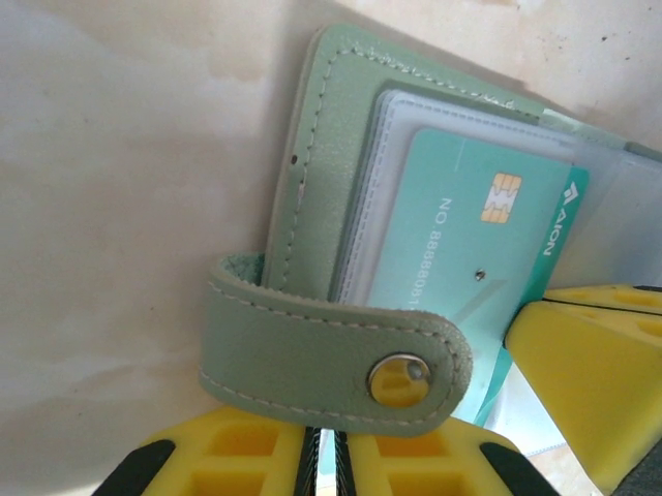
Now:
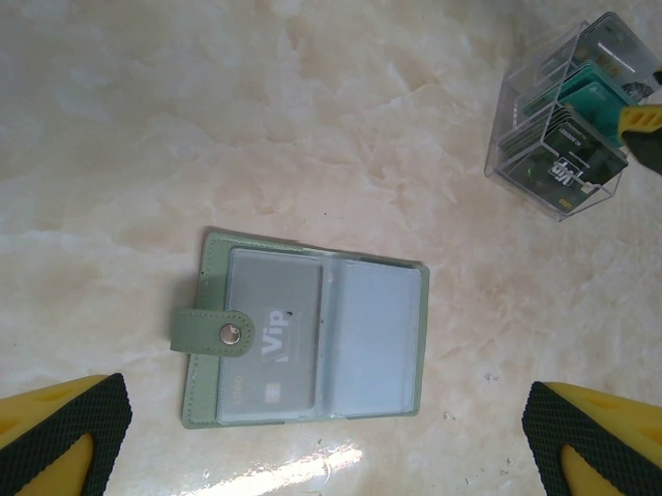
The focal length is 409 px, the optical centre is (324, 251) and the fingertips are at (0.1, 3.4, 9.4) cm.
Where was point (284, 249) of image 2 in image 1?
[504, 107]
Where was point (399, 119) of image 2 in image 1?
out of view
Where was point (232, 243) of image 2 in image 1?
[386, 70]
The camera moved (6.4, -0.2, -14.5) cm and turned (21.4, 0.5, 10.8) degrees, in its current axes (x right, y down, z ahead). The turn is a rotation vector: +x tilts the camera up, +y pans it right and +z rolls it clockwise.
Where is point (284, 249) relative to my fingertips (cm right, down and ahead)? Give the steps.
In image 1: (504, 107)
Lens distortion: small
Corrected for the turn = (504, 107) rotated by (-21.4, -0.5, -10.8) degrees = (473, 237)
Shift in x = 473 − 284 = 189 px
Pixels from centre = 473 − 324 = 149 px
Depth = (focal length × move right − pixels from centre × move ahead) / shift = (409 × 6.4 − 149 × (-14.5)) / 189 = (2617.6 − (-2160.5)) / 189 = 4778.1 / 189 = 25.3 cm
Right of the camera = (x − centre x) × depth / focal length = (284 − 324) × 25.3 / 409 = -2.5 cm
Down from the camera = (y − centre y) × depth / focal length = (249 − 251) × 25.3 / 409 = -0.1 cm
From the fingertips = (right, down, depth) − fingertips = (-2.5, -0.1, 25.3) − (0.1, 3.4, 9.4) = (-2.6, -3.5, 15.9) cm
Is that point where the fingertips would close? no
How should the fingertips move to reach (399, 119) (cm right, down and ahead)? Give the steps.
In image 1: out of view, so can't triangulate
Depth ≈ 29.4 cm
Right of the camera ≈ 5.5 cm
Down from the camera ≈ -9.6 cm
From the fingertips = (right, down, depth) − fingertips = (5.5, -9.6, 29.4) − (0.1, 3.4, 9.4) = (5.4, -13.0, 20.0) cm
Is that point where the fingertips would close? no
